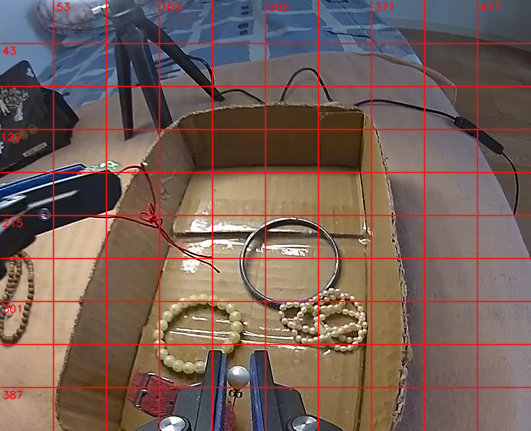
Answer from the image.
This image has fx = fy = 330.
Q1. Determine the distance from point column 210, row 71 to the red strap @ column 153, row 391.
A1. 45.1cm.

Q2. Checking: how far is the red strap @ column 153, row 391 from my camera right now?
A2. 13.4cm.

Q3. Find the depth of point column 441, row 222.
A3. 25.1cm.

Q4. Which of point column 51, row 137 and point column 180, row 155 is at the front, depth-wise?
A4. Point column 180, row 155.

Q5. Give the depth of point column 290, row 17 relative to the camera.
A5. 64.3cm.

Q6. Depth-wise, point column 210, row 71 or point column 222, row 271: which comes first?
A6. Point column 222, row 271.

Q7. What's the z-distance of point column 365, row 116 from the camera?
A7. 24.4cm.

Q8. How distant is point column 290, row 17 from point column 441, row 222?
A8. 59.9cm.

